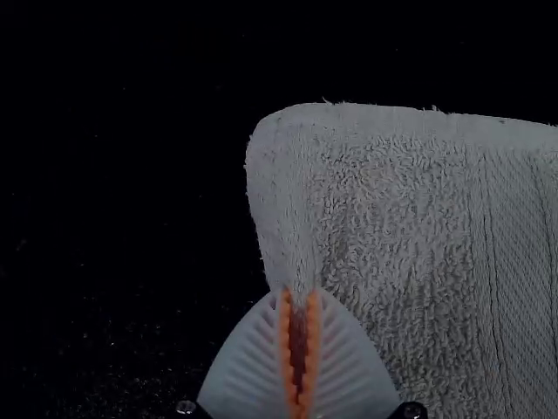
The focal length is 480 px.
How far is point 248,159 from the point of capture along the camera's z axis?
0.424 feet

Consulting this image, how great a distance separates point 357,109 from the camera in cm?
13.6

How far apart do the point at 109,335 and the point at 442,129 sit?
11.1 centimetres

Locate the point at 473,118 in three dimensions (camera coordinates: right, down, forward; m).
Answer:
(0.051, -0.030, 0.133)

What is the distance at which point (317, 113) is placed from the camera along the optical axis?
0.136 metres

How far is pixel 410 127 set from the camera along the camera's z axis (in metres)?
0.136

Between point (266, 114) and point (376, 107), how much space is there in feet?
0.104

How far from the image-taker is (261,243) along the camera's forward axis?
0.408ft

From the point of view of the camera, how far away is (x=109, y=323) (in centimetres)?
11.5

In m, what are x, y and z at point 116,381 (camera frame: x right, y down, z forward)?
(-0.049, 0.043, 0.110)

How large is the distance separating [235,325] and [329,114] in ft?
0.213

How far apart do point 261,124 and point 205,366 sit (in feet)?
0.220

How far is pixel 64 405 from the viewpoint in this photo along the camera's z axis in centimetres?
10.7

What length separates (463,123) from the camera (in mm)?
134

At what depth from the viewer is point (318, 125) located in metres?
0.137

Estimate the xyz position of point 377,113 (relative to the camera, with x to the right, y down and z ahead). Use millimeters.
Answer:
(21, -31, 136)

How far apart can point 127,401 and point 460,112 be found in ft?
0.406
